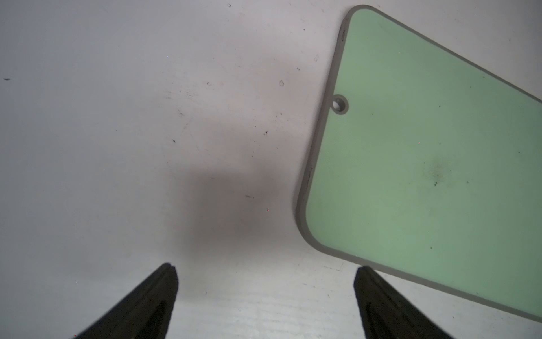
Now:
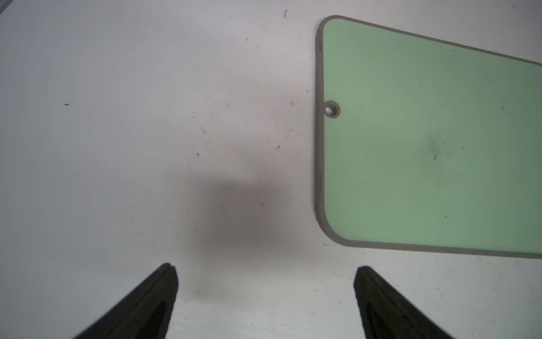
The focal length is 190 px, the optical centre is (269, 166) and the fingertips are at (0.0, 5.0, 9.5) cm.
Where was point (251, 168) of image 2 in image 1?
[235, 157]
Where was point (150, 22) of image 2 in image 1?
out of view
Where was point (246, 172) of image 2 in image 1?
[230, 161]
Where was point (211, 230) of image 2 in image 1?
[193, 225]
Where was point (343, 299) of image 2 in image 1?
[331, 292]
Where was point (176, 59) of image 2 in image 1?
[146, 26]
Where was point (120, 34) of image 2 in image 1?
out of view
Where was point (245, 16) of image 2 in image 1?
out of view
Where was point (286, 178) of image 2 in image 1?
[273, 167]
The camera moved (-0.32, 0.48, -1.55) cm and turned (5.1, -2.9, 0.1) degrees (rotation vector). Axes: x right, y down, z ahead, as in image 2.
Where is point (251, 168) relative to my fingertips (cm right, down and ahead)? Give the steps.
Same point in image 1: (235, 157)
Lens distortion: small
Corrected for the turn = (235, 157) rotated by (-5.1, 2.9, -0.1) degrees = (245, 174)
Disparity in x = 245 - 251 = -6 px, too small to triangulate
Depth by eye ~ 16.9 cm
Right of the camera = (x - centre x) * depth / focal length = (251 - 269) * 16.9 / 190 = -1.6 cm
Down from the camera = (y - centre y) * depth / focal length = (168 - 166) * 16.9 / 190 = 0.2 cm
Offset = (right, down, depth) - fingertips = (-1.6, 0.2, 16.9) - (0.0, 5.0, 9.5) = (-1.6, -4.8, 7.4) cm
Between the fingers? no
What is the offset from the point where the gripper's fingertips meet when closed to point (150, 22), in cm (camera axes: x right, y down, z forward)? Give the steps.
Same point in image 1: out of view, so can't triangulate
Depth by eye ~ 18.9 cm
Right of the camera ~ -11.8 cm
Down from the camera ~ -13.5 cm
Offset = (right, down, depth) - fingertips = (-11.8, -13.5, 18.9) - (0.0, 5.0, 9.5) = (-11.8, -18.5, 9.4) cm
Between the fingers? no
